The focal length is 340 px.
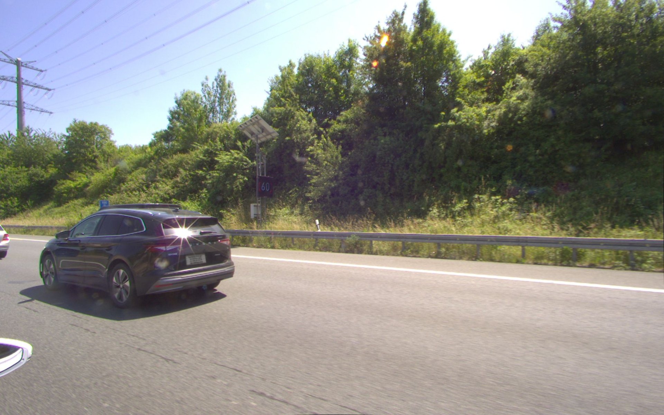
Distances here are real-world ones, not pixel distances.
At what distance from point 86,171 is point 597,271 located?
53.8 metres

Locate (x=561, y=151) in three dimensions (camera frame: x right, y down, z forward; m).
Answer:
(10.18, -2.64, 15.06)

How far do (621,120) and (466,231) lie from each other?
7.84 meters

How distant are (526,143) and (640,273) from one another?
9.21 meters

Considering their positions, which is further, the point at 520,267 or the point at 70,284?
the point at 520,267

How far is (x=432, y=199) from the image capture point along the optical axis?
685 inches

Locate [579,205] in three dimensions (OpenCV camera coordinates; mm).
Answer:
(9974, -337, 13686)

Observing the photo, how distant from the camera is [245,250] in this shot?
14.7m

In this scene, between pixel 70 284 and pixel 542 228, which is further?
pixel 542 228

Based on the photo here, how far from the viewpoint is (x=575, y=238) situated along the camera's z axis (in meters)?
10.6

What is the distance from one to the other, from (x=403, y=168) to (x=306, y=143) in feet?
24.5

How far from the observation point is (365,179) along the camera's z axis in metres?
19.0

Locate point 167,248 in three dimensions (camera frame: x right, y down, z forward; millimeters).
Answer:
(-2606, 533, 5357)

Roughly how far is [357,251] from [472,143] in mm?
8931

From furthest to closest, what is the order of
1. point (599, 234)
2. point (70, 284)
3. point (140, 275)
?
point (599, 234) > point (70, 284) > point (140, 275)

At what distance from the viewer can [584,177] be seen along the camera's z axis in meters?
15.1

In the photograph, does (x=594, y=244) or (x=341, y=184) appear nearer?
(x=594, y=244)

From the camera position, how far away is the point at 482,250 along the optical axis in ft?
38.4

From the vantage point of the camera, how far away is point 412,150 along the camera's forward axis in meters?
19.0

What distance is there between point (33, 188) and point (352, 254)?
2127 inches

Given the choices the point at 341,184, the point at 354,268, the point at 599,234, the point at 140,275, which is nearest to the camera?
the point at 140,275

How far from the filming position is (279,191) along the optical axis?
2294 centimetres

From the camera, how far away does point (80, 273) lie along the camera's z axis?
20.5 feet
